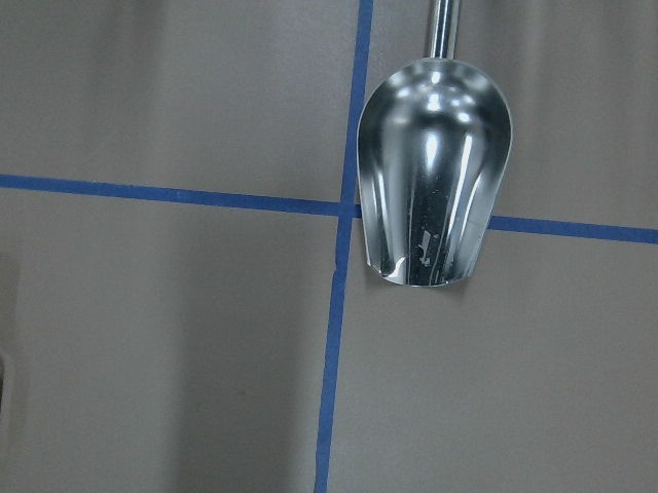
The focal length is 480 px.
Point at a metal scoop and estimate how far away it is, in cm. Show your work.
Position in the image: (436, 184)
Endpoints: (357, 143), (510, 143)
Apparent size = 510 - 357 = 153 px
True size: about 9.5 cm
Distance from the camera = focal length * true size / apparent size = 480 * 9.5 / 153 = 29.8 cm
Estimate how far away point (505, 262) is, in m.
0.33
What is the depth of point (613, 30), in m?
0.33
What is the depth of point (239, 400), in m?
0.34
